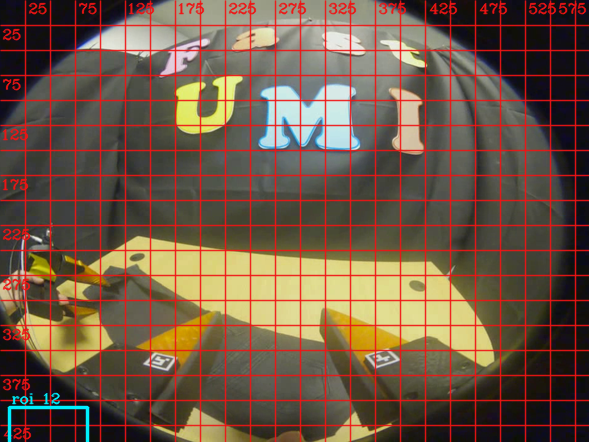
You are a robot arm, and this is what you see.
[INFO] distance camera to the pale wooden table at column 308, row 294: 16.7 inches
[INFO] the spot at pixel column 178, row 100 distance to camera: 26.0 inches
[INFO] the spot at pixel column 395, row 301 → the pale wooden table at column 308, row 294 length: 8.6 inches
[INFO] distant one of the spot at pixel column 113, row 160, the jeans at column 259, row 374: The spot at pixel column 113, row 160
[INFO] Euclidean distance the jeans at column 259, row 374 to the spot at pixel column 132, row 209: 47.3 inches
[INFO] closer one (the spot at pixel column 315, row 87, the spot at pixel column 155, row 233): The spot at pixel column 315, row 87
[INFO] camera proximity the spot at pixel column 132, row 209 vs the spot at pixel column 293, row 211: The spot at pixel column 293, row 211
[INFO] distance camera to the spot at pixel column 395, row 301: 15.4 inches
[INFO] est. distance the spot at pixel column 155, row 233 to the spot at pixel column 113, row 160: 26.3 inches
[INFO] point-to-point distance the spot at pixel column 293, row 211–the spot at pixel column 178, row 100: 33.4 inches
